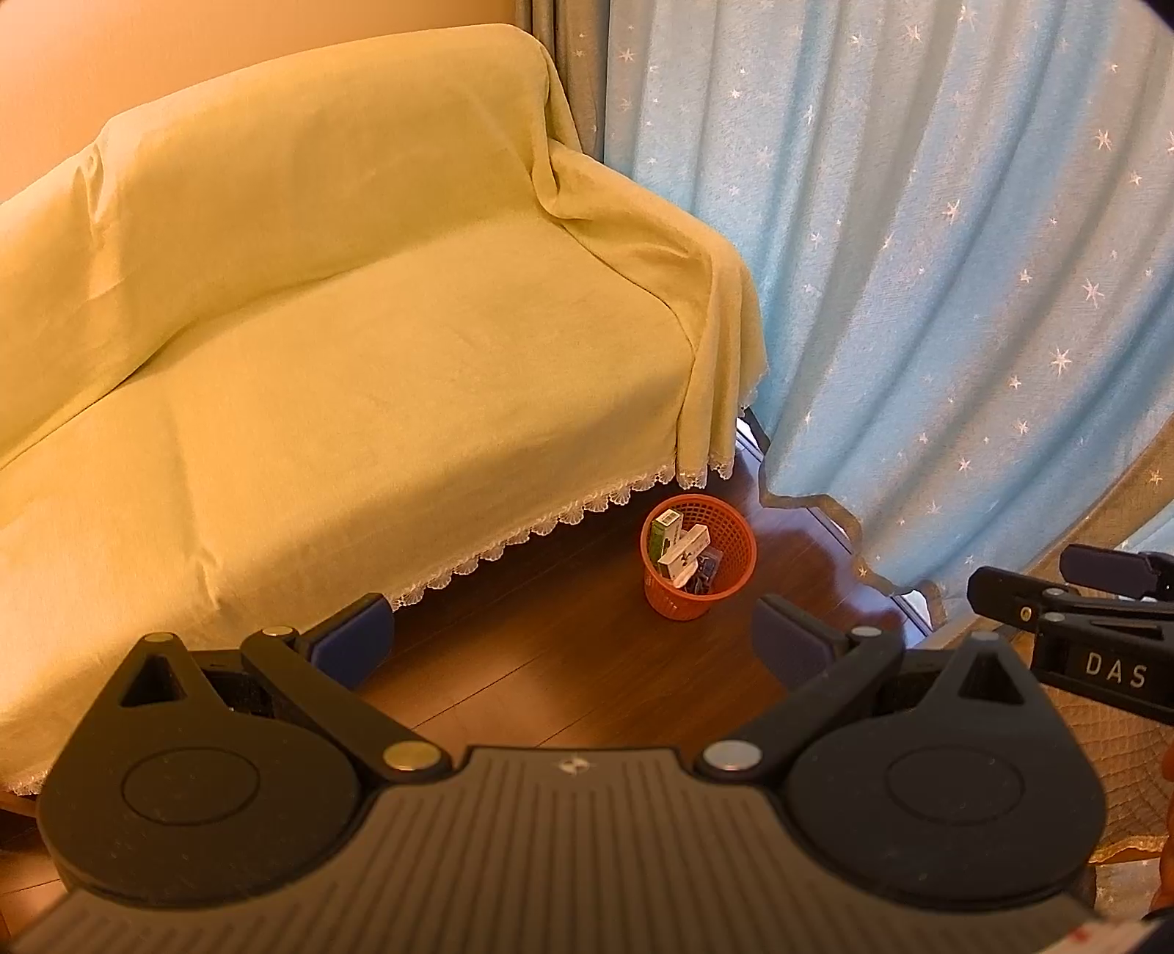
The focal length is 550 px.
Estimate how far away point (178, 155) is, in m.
0.507
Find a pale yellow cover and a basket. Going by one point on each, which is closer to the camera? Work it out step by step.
Pale yellow cover: at (336, 326), depth ≈ 78.2 cm
Basket: at (731, 534), depth ≈ 97.2 cm
Comparison: 78.2 < 97.2
Answer: pale yellow cover
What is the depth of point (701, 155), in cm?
81.4
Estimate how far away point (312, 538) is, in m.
0.605
